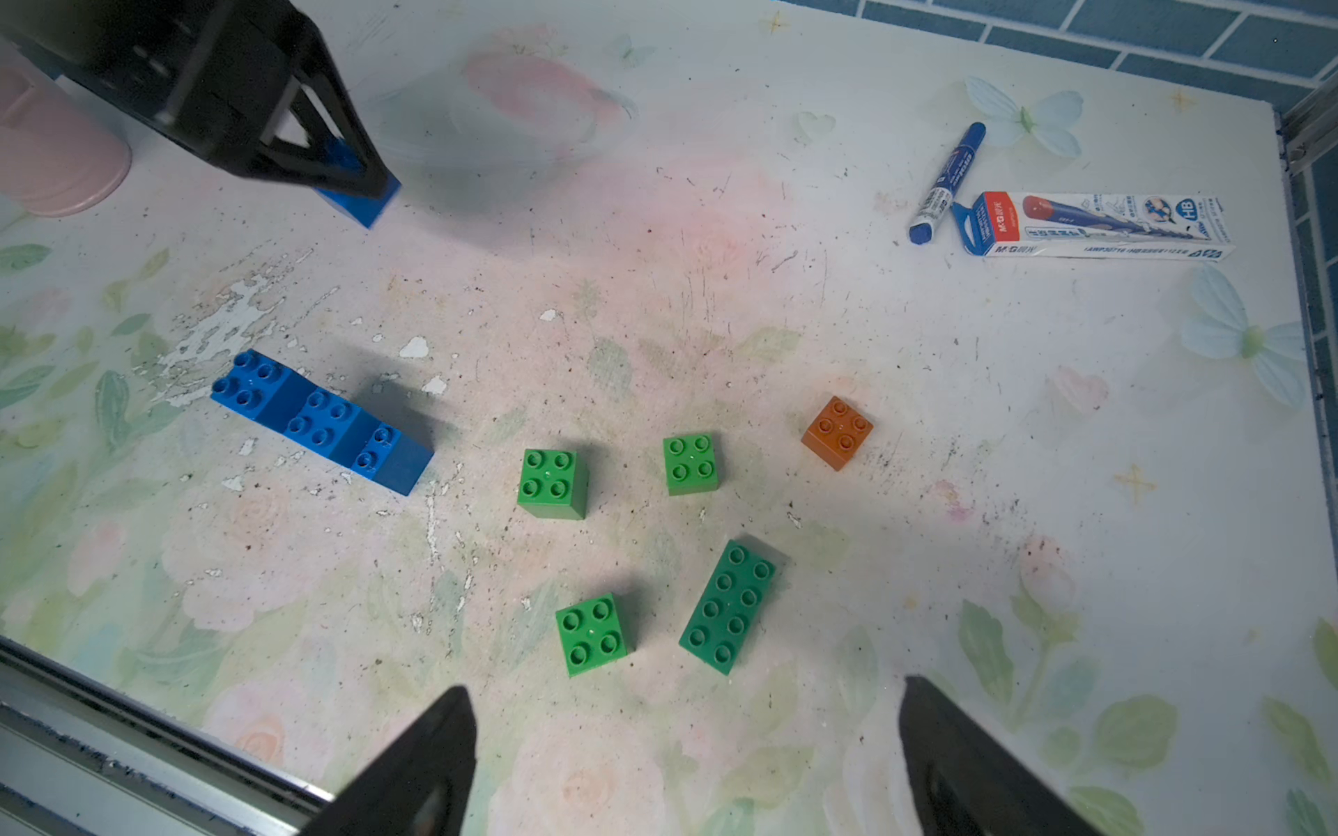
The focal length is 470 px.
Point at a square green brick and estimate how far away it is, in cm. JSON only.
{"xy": [587, 622], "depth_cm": 24.9}
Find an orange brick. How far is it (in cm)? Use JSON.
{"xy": [838, 430], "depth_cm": 30.0}
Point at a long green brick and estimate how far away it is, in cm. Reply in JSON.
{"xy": [722, 619], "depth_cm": 26.5}
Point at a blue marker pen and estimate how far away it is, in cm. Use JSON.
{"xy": [964, 155], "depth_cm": 37.3}
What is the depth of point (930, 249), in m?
0.370
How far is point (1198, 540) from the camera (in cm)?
29.4
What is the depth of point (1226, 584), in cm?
28.5
